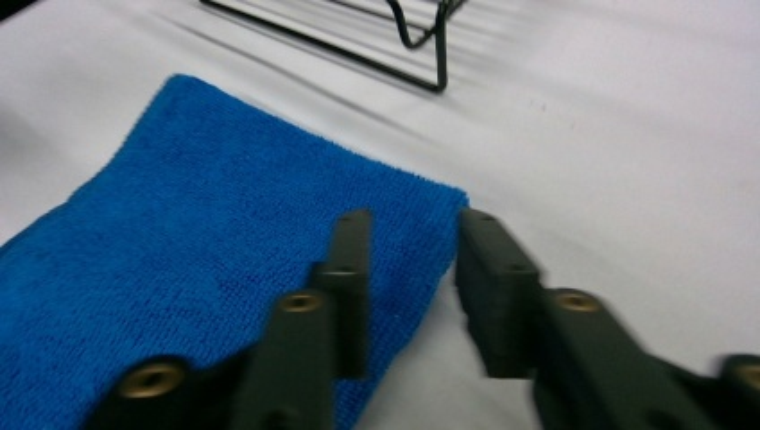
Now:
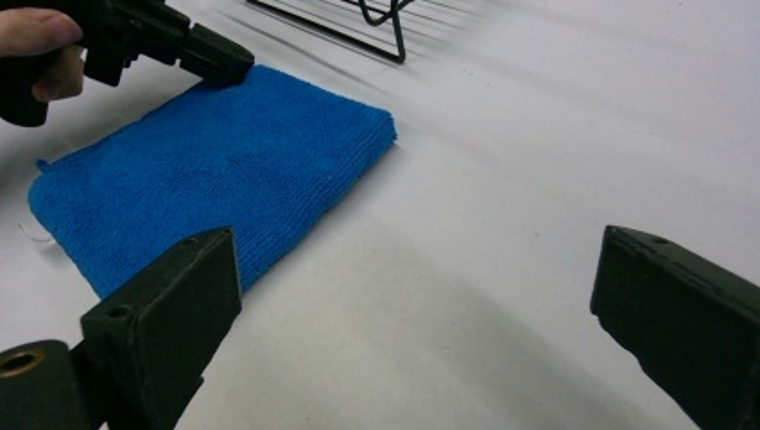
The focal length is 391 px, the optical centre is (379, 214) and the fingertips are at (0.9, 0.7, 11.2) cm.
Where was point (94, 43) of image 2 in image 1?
out of view
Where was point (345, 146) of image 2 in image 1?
[407, 254]
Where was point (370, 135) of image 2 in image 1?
[445, 234]
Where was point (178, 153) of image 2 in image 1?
[135, 273]
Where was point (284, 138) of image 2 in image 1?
[301, 237]
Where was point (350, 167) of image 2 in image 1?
[424, 294]
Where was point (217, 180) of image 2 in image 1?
[209, 323]
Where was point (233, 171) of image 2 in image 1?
[234, 307]
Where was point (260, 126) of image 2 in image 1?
[258, 212]
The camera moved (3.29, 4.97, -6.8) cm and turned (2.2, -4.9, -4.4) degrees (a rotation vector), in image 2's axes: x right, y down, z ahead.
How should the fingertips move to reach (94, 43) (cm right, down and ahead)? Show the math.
Same point in image 1: out of view, so can't triangulate
Depth ≈ 20.7 cm
Right of the camera ≈ -15.3 cm
Down from the camera ≈ -9.2 cm
From the fingertips = (right, down, depth) - fingertips = (-15.3, -9.2, 20.7) - (0.9, 0.7, 11.2) = (-16.2, -9.9, 9.5) cm
Between the fingers? no
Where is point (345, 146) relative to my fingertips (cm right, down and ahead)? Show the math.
Same point in image 1: (407, 254)
Lens distortion: small
With the camera's turn undone = (407, 254) rotated by (-2.2, 4.9, 4.4) degrees = (437, 273)
Shift in y = 273 - 146 = 127 px
Pixels from centre = 273 - 214 = 59 px
Depth = (focal length × move down - pixels from centre × move ahead) / shift = (391 × 4.97 - 59 × (-6.8)) / 127 = (1943.27 - (-401.2)) / 127 = 2344.47 / 127 = 18.5 cm
Right of the camera = (x - centre x) × depth / focal length = (345 - 379) × 18.5 / 391 = -1.6 cm
Down from the camera = (y - centre y) × depth / focal length = (146 - 214) × 18.5 / 391 = -3.2 cm
From the fingertips = (right, down, depth) - fingertips = (-1.6, -3.2, 18.5) - (0.9, 0.7, 11.2) = (-2.5, -3.9, 7.3) cm
Between the fingers? no
